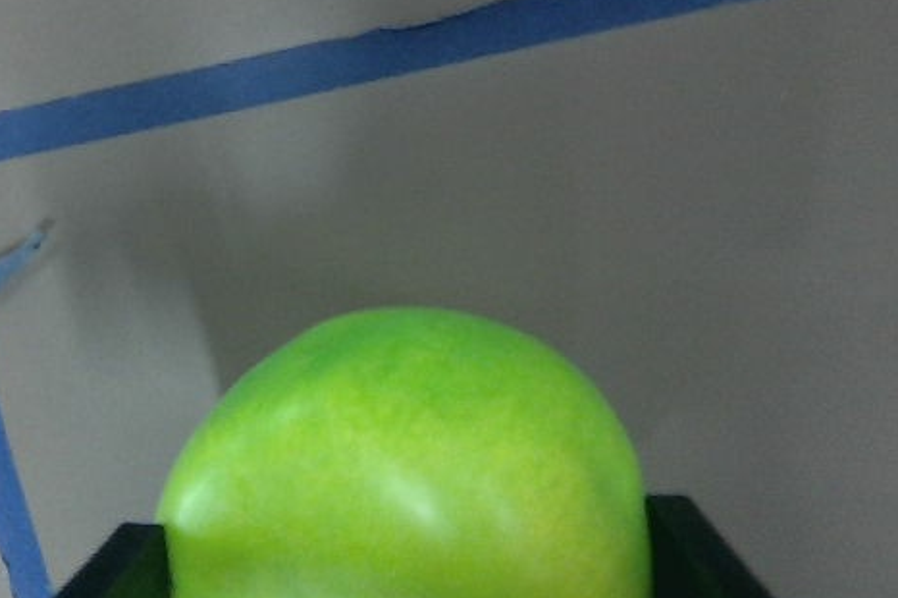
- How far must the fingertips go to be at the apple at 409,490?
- My estimate: 3.1 cm.
